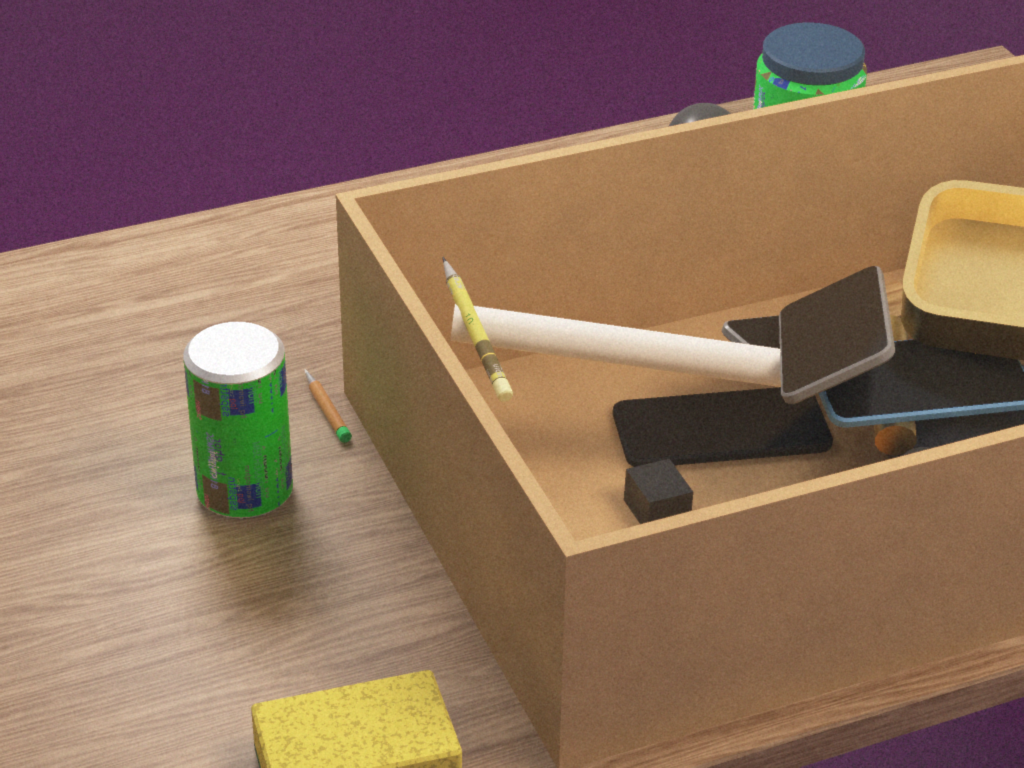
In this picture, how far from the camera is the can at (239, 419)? ~146 centimetres
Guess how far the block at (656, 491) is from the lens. ~149 centimetres
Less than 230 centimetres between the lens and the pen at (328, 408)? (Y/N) Y
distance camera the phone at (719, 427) ~158 centimetres
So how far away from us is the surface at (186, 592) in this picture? ~145 centimetres
